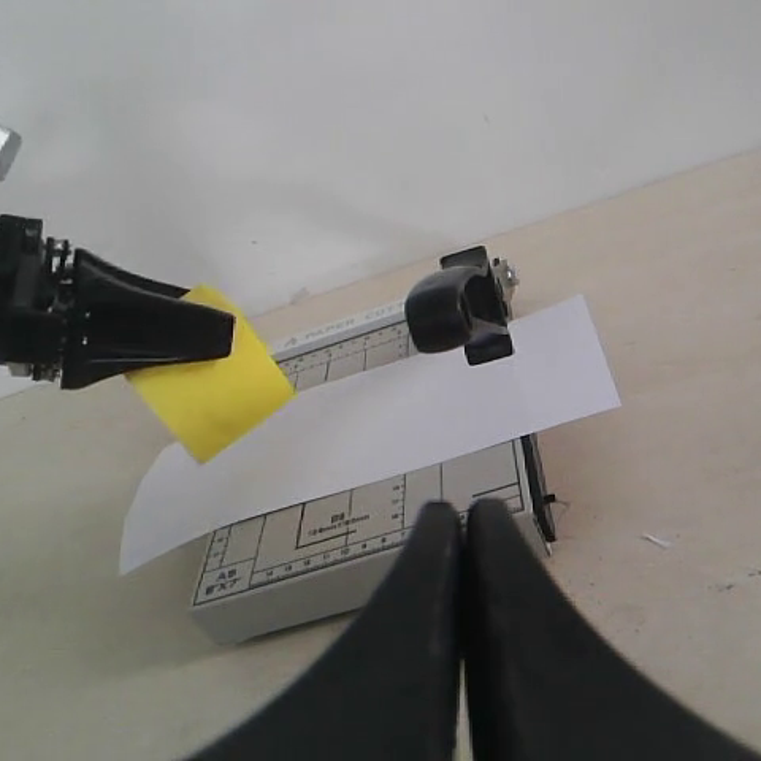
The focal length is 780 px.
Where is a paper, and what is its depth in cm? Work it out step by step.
Position in the image: (210, 403)
Edges: (155, 411), (255, 333)
Span in the image = sqrt((255 - 155)^2 + (411 - 333)^2) = 127 px
True span ≈ 5.7 cm
Depth = focal length * true span / span in the image = 780 * 5.7 / 127 = 35.0 cm
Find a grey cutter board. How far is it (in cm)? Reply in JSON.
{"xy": [302, 563], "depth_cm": 38.3}
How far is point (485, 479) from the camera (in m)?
0.384
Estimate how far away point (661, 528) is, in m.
0.371
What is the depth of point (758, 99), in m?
0.609
